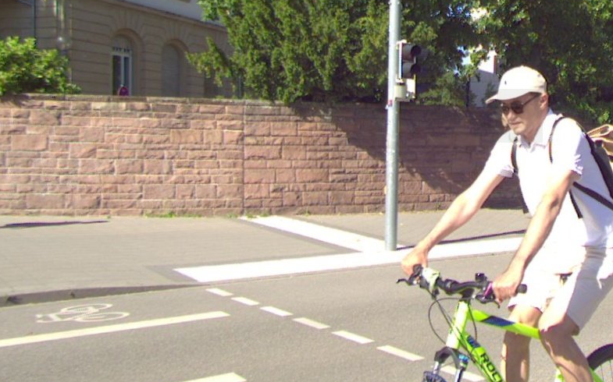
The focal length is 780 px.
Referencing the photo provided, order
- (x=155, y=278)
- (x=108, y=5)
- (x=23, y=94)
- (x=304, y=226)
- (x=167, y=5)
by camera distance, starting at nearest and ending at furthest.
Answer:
1. (x=155, y=278)
2. (x=304, y=226)
3. (x=23, y=94)
4. (x=108, y=5)
5. (x=167, y=5)

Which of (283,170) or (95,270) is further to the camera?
(283,170)

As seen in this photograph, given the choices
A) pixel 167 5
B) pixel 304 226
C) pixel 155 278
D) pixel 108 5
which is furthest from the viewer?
pixel 167 5

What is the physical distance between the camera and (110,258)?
11.0m

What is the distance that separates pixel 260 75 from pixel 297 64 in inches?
37.8

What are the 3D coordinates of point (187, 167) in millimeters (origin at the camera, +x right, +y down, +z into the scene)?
(-2293, -482, 16198)

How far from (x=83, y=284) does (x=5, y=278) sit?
0.95m

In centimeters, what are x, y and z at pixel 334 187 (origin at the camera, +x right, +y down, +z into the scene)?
(64, -8, 1679)

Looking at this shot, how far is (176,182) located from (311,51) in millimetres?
3722

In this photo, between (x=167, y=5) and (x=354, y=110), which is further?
(x=167, y=5)

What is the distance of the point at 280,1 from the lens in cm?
1594

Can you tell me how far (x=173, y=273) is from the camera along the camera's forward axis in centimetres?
999

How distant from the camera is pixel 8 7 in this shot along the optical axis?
28.8 m

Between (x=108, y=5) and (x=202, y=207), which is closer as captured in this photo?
(x=202, y=207)

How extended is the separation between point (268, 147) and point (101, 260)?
20.6 ft

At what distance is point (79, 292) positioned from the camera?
29.3 feet

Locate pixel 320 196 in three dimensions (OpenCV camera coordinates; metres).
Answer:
(0.34, 0.11, 16.70)

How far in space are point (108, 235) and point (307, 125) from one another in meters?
5.02

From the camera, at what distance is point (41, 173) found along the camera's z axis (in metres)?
15.9

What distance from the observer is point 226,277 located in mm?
9828

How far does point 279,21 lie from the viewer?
16.1 m

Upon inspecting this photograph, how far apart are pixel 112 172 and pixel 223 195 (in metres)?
2.14

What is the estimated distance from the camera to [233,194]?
1633 cm
